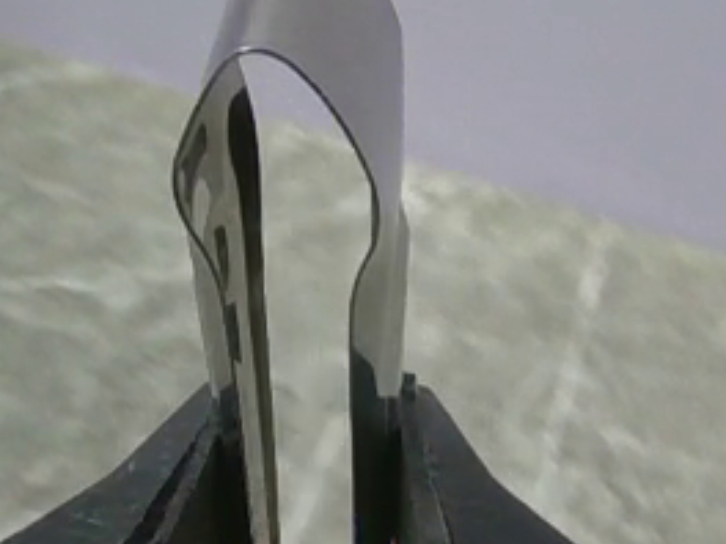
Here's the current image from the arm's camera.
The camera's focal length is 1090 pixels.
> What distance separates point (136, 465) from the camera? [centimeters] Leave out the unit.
11.0
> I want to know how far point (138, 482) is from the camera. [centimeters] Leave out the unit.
10.5
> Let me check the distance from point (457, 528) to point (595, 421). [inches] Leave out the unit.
16.6
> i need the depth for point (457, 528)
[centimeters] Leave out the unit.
9.3
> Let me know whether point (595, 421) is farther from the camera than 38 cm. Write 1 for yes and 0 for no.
1
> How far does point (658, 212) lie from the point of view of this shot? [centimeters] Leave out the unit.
56.7
